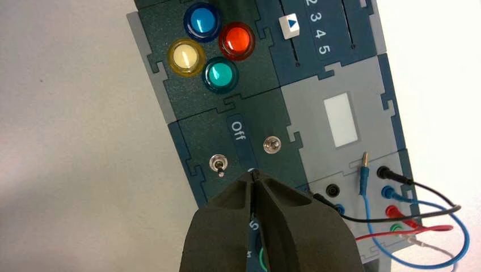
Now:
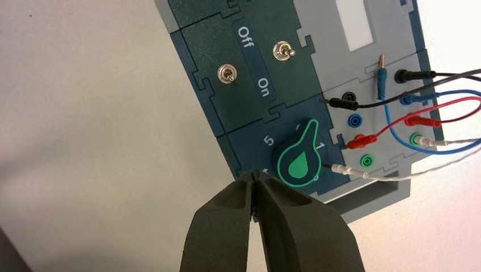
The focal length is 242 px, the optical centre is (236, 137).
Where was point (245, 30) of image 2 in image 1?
[238, 125]
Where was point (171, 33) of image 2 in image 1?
[169, 123]
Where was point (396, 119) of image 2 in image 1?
[377, 211]
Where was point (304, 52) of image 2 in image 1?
[292, 147]
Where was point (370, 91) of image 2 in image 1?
[353, 184]
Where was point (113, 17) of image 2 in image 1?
[117, 87]
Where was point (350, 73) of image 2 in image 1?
[335, 167]
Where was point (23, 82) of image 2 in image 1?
[25, 139]
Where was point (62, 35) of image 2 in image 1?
[67, 99]
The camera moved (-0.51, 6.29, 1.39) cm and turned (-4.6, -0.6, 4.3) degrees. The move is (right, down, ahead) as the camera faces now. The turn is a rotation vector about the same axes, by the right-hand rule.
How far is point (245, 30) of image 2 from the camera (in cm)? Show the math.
In image 1: (238, 125)
Lens distortion: small
Without the rotation = (238, 125) rotated by (4.6, 0.6, -4.3) degrees = (239, 105)
Parallax in y = 105 − 30 = 75 px
Pixels from centre = 105 − 137 = -32 px
Depth = (focal length × move down − pixels from centre × move ahead) ÷ parallax = (242 × 6.29 − (-32) × 1.39) ÷ 75 = (1522.18 − (-44.48)) ÷ 75 = 1566.66 ÷ 75 = 20.9 cm
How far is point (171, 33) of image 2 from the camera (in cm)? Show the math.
In image 1: (169, 123)
Lens distortion: small
Without the rotation = (169, 123) rotated by (4.6, 0.6, -4.3) degrees = (170, 108)
Parallax in y = 108 − 33 = 75 px
Pixels from centre = 108 − 137 = -29 px
Depth = (focal length × move down − pixels from centre × move ahead) ÷ parallax = (242 × 6.29 − (-29) × 1.39) ÷ 75 = (1522.18 − (-40.31)) ÷ 75 = 1562.49 ÷ 75 = 20.8 cm
